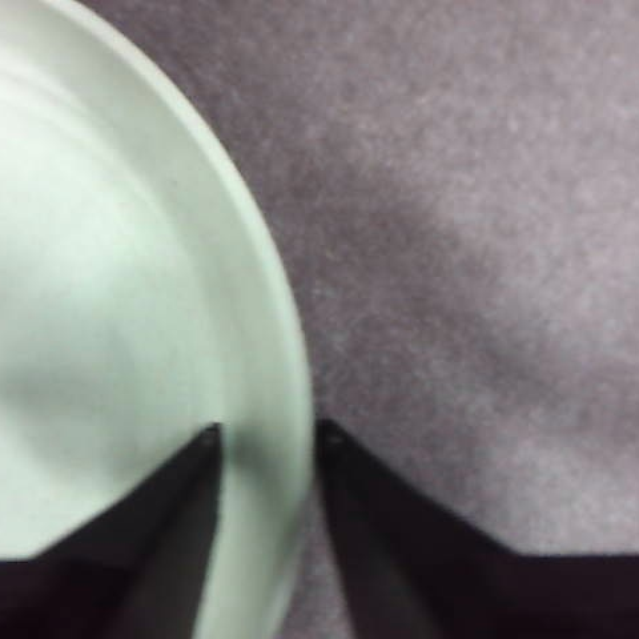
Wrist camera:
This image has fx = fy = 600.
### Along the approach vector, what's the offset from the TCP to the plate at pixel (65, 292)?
About 1.3 inches

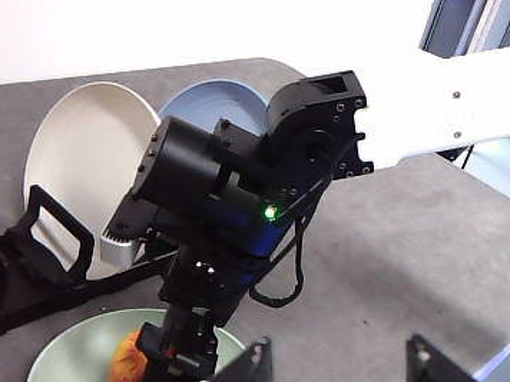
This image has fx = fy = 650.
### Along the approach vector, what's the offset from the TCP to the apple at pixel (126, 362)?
About 13.4 inches

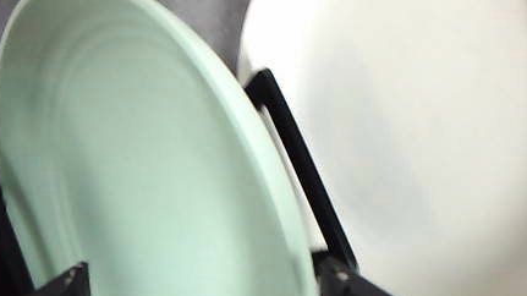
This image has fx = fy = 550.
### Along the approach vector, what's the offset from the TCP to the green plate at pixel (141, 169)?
About 3.8 inches

